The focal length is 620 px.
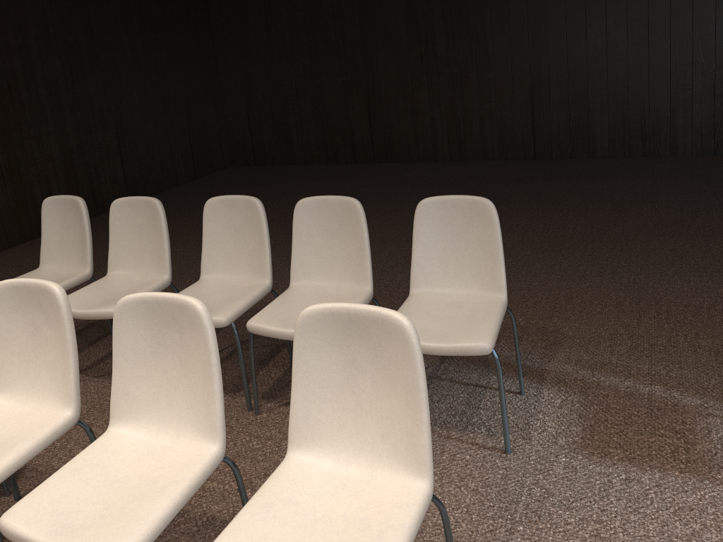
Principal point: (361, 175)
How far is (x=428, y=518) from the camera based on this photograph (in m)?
2.09

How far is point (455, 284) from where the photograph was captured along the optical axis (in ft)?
9.00

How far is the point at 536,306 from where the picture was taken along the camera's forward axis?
11.8 ft

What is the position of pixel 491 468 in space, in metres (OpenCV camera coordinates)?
(0.48, 1.09, 2.30)

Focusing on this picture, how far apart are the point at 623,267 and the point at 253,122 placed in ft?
20.3

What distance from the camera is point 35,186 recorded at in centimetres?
635

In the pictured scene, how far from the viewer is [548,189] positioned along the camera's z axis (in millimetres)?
6147

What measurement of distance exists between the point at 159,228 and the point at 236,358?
2.69 feet

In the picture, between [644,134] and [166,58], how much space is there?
5.99 meters

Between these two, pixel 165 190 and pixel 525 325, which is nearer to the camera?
pixel 525 325

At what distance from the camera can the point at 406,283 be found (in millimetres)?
4146

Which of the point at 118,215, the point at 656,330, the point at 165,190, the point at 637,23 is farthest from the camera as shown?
the point at 165,190

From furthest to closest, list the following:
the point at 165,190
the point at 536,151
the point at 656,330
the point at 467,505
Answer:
the point at 165,190 > the point at 536,151 > the point at 656,330 > the point at 467,505

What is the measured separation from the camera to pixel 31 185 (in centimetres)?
631

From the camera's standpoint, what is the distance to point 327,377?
174 cm

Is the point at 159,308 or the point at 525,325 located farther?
the point at 525,325

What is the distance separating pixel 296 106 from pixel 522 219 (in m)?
4.37

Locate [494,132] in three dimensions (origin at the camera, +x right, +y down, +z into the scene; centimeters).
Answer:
(166, -54, 770)

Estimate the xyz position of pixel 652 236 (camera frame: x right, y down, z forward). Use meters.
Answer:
(2.13, 0.45, 4.53)

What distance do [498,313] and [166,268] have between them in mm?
1805

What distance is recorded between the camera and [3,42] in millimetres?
6051

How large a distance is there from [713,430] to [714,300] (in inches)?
49.4
